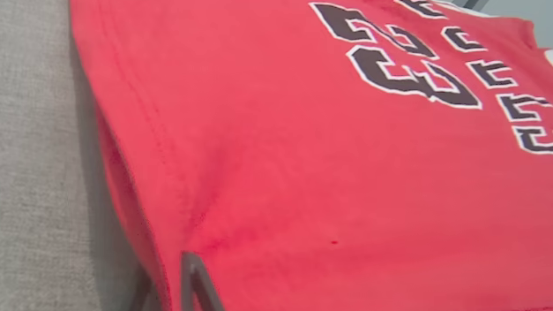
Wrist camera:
whats closer to the camera point <227, 46> or point <438, 83>
Answer:
Point <227, 46> is closest.
whats closer to the camera point <108, 147> or point <407, 191>
Answer:
Point <108, 147> is closest.
whats closer to the camera point <302, 38> or point <272, 138>
Answer:
Point <272, 138> is closest.
What's the distance from my viewpoint to point <506, 131>?
Answer:
Close to 249 millimeters.
Next, the distance between point <302, 38> and point <272, 138>.
Answer:
I get 90 millimeters.
What distance is there between point <227, 46> and point <438, 83>?
Answer:
It's about 121 millimeters.
